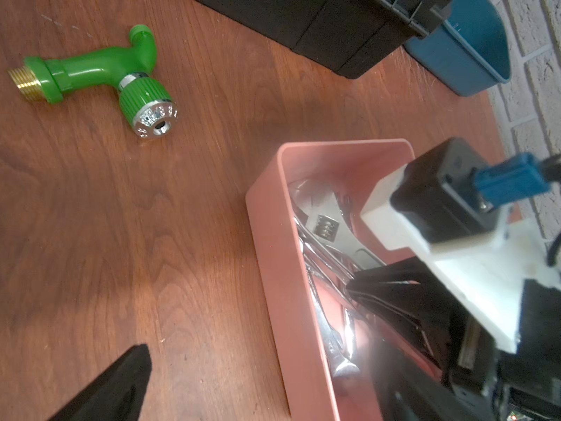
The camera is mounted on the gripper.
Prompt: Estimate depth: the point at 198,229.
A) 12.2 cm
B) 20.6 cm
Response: B)

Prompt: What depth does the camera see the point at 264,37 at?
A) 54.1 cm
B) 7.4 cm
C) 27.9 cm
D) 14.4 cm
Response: C)

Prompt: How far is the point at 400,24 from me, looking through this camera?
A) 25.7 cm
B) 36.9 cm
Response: A)

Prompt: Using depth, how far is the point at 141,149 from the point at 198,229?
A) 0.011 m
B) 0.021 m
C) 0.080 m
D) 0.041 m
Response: C)

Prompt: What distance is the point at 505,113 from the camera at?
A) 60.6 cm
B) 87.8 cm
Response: A)

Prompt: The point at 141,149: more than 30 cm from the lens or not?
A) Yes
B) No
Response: B)

